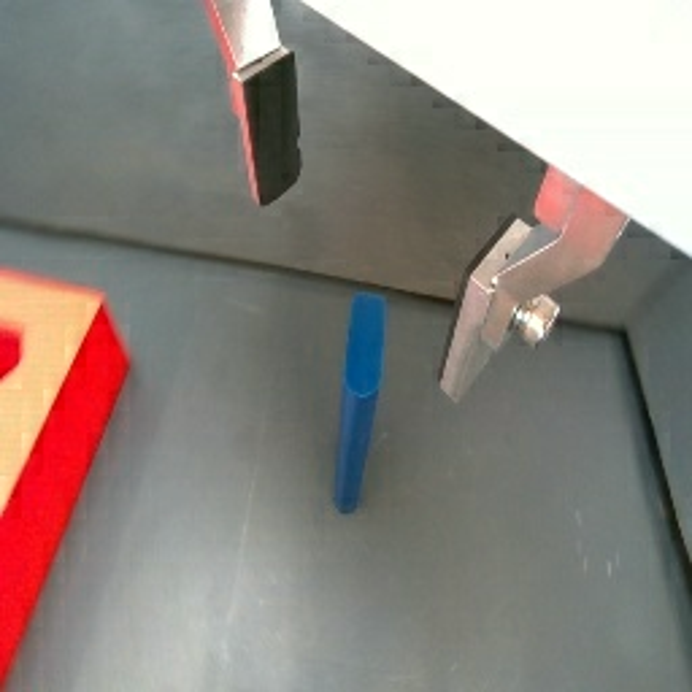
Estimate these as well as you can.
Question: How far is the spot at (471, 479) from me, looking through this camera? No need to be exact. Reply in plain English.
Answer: From the viewpoint of this photo, the spot at (471, 479) is 257 millimeters away.

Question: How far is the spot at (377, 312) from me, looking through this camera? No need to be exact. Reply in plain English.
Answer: From the viewpoint of this photo, the spot at (377, 312) is 181 millimeters away.

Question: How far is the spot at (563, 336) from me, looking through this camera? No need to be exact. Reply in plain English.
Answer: From the viewpoint of this photo, the spot at (563, 336) is 311 millimeters away.

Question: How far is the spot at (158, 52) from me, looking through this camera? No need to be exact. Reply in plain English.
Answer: From the viewpoint of this photo, the spot at (158, 52) is 294 millimeters away.

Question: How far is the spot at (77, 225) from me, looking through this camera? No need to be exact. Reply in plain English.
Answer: From the viewpoint of this photo, the spot at (77, 225) is 320 millimeters away.

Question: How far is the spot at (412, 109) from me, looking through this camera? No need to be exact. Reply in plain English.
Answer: From the viewpoint of this photo, the spot at (412, 109) is 290 millimeters away.

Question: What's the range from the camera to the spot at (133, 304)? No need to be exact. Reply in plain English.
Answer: From the viewpoint of this photo, the spot at (133, 304) is 301 millimeters away.

